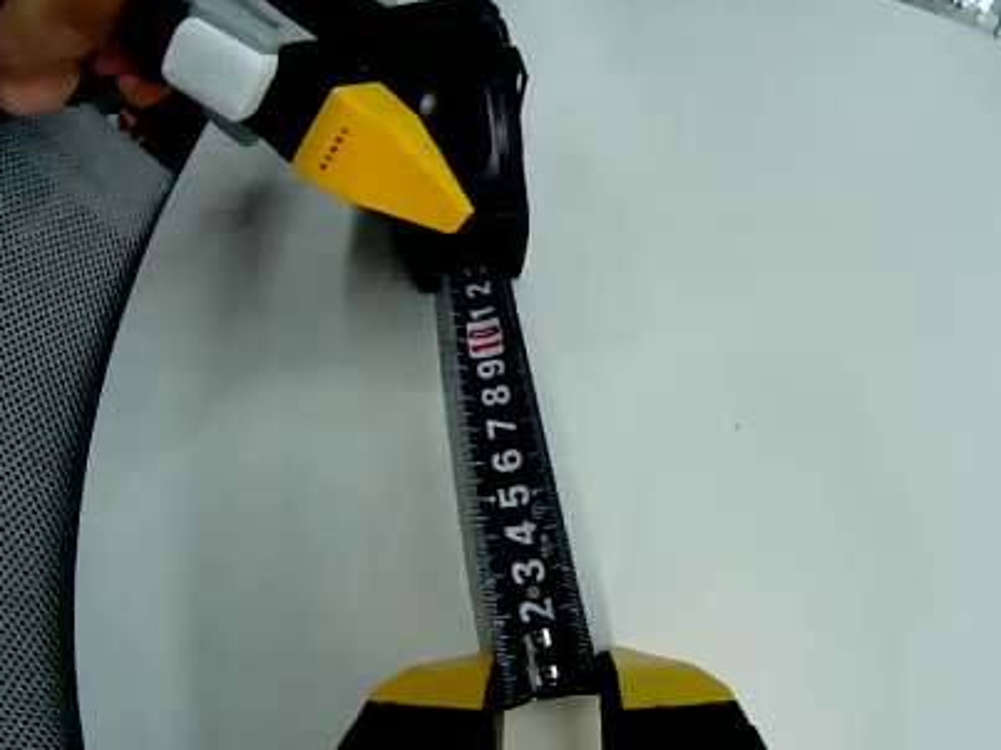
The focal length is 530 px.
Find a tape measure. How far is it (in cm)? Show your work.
Location: (512, 527)
Edge pixels: (460, 493), (552, 472)
Span in the image = √((552 − 460)² + (493 − 472)²) = 94 px
Physical span ≈ 2.3 cm
Depth = focal length × physical span ÷ span in the image = 530 × 2.3 ÷ 94 = 13.0 cm
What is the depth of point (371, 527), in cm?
14.2
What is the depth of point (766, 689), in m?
0.116
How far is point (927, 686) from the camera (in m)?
0.109
